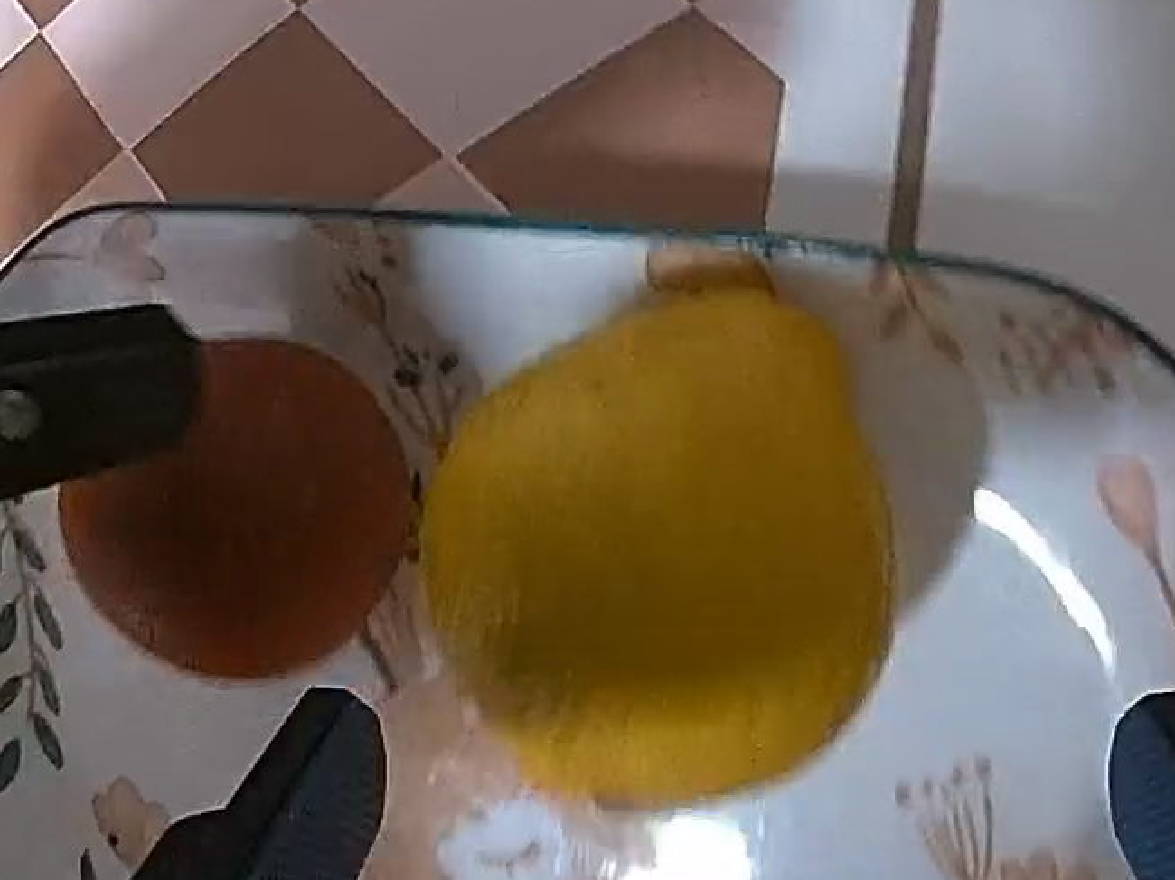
**Is a gripper opening of 4 cm too small to fit around the yellow lemon?**
Yes

**Locate the yellow lemon first; is the floral white plate near (x=1114, y=629) on its left or right side in the image?**
Right

